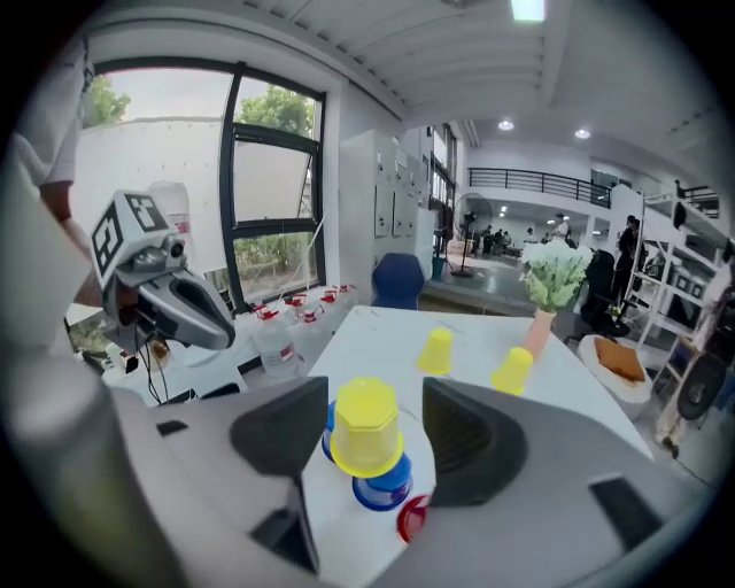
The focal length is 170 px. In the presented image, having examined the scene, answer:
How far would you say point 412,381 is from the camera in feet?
1.029

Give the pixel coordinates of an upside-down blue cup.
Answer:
(385, 482)

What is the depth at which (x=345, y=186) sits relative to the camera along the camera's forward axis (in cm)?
145.1

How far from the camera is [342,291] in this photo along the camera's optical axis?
1588 mm

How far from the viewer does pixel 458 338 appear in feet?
1.448

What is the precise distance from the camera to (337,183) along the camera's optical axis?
1.498 meters

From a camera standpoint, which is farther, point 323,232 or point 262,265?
point 323,232

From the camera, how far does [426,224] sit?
7.208 ft

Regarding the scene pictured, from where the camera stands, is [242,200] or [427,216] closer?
[242,200]

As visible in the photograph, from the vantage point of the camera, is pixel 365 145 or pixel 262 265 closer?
pixel 365 145

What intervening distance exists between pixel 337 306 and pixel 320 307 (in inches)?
8.18

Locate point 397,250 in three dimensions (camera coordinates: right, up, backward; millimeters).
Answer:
(260, 434, -1794)

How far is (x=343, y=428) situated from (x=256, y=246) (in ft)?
5.711

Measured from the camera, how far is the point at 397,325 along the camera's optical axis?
1.671 feet

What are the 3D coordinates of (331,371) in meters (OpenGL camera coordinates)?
(-0.087, -0.166, -0.336)

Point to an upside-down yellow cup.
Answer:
(365, 426)

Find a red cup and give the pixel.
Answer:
(410,518)

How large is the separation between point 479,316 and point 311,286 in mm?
1746

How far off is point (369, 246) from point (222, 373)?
1.409 metres

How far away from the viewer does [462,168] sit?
15.828 ft
